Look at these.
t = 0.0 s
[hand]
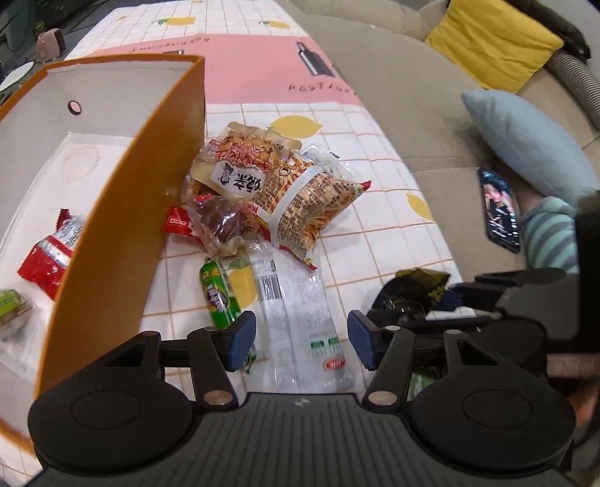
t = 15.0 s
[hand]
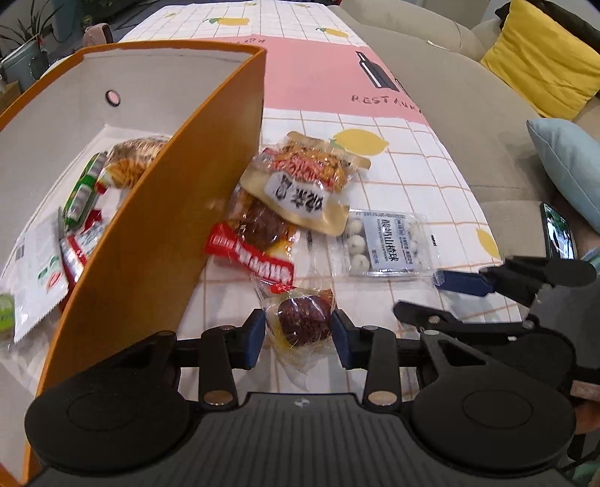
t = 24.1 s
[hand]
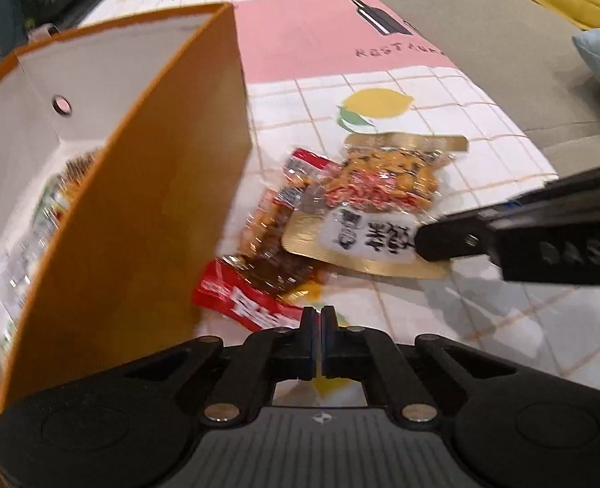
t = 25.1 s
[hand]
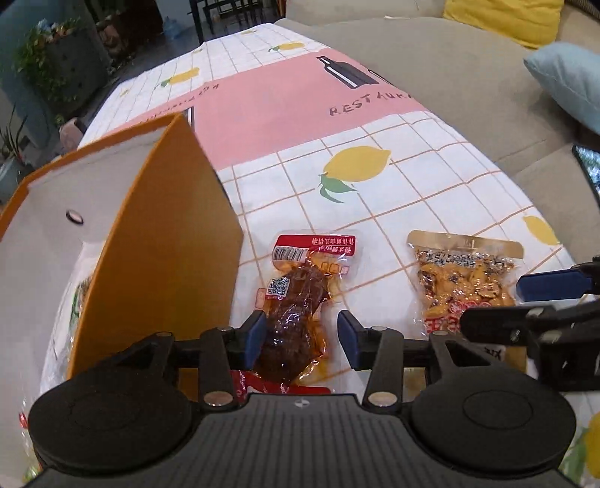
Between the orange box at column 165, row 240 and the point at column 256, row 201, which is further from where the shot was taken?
point at column 256, row 201
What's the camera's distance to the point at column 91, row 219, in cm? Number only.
21.9
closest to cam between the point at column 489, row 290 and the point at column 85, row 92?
point at column 489, row 290
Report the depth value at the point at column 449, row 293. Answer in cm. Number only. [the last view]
16.2
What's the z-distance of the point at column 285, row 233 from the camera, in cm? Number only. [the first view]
22.3
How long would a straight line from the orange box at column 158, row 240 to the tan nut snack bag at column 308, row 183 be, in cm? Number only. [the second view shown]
13.4
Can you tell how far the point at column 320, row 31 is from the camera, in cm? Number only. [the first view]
55.4
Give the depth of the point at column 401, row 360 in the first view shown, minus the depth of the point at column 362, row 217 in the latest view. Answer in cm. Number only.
-14.1
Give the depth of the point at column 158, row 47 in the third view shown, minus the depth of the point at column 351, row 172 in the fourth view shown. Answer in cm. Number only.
-6.4
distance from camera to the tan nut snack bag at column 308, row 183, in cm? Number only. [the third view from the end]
22.1
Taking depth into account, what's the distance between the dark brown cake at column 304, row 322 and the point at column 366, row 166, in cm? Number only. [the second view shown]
17.6
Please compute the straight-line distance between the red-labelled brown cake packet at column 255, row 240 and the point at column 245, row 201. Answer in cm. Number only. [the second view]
3.2
